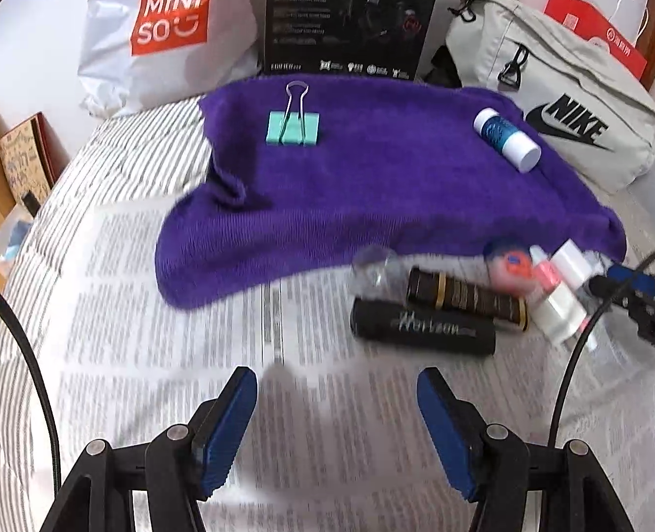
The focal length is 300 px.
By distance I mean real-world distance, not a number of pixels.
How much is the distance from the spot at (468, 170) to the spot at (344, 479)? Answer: 25 cm.
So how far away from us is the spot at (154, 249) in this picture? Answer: 17 cm.
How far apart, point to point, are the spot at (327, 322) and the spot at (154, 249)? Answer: 12 cm.
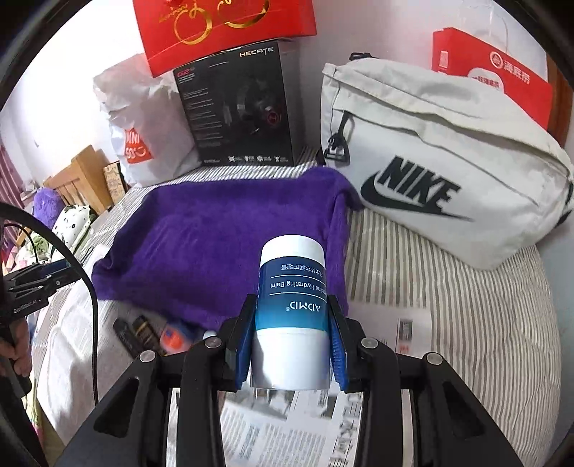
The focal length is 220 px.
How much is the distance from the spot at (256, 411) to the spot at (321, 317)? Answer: 13 cm.
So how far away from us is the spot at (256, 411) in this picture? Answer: 15 cm.
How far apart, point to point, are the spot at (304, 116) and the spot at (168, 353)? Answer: 45 cm.
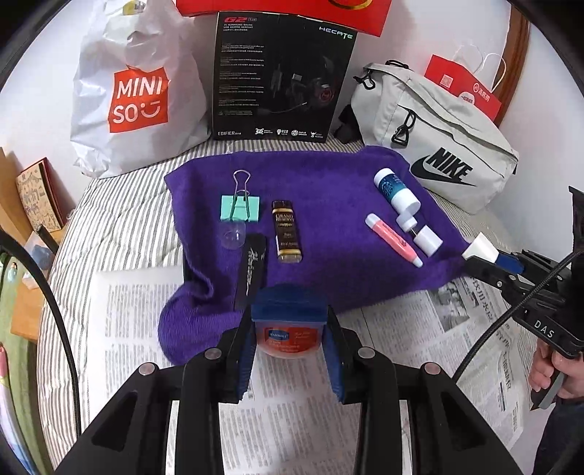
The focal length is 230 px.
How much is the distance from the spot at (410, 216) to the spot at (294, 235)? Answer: 16 cm.
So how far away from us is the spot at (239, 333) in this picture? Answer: 9 cm.
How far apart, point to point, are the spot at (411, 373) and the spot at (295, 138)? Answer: 40 cm.
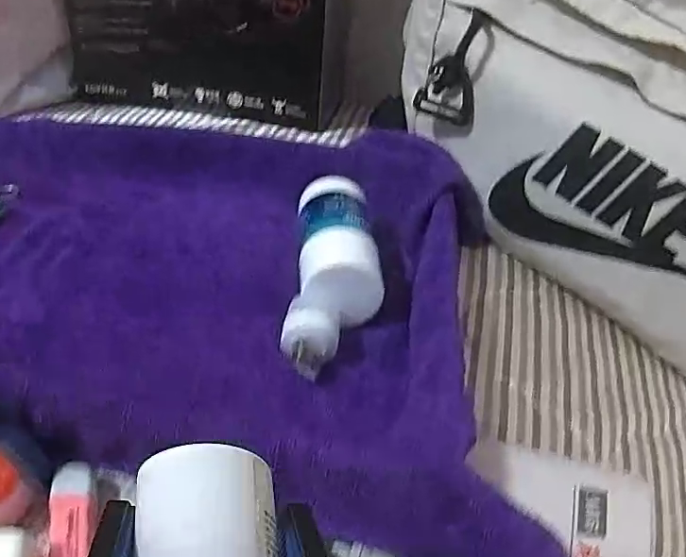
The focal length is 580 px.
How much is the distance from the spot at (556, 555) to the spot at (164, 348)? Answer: 17 cm.
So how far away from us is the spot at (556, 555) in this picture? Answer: 16 cm.
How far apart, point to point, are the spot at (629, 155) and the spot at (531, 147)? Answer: 5 cm.
